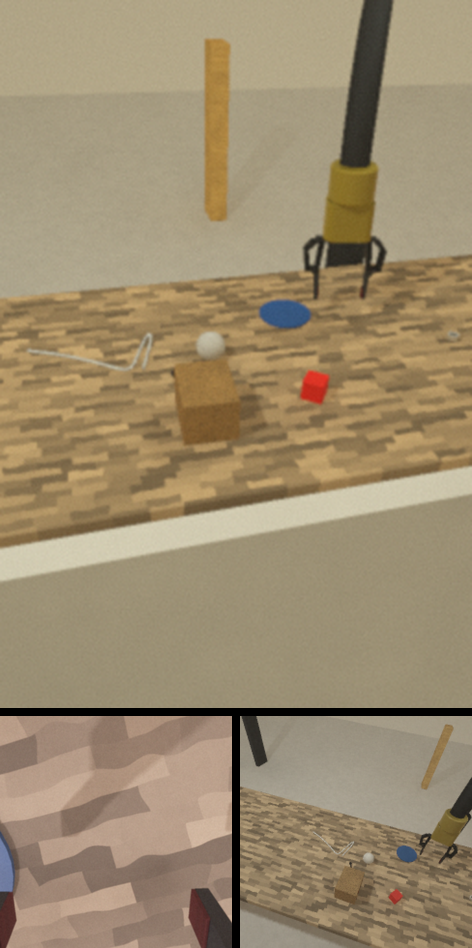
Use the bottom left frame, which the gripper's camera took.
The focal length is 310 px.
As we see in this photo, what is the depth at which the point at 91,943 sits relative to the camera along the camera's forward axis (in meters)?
0.178

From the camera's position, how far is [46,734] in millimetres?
133

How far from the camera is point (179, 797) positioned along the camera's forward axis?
5.84 inches

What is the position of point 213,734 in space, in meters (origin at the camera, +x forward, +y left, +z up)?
(0.138, -0.042, 0.043)

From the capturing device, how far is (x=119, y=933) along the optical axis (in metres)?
0.176

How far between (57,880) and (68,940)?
3.9cm

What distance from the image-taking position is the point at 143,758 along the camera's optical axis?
0.140 m

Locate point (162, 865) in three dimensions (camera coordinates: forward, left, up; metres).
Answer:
(0.162, -0.024, -0.017)

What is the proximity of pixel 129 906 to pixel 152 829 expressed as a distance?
1.78 inches

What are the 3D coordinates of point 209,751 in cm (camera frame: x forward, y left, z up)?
(14.1, -4.1, 3.6)

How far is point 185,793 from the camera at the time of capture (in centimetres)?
14.8

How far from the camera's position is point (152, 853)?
0.159 metres

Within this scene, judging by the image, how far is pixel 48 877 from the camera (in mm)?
160

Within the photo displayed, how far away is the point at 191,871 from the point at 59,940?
0.268ft

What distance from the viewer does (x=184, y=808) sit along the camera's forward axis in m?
0.151
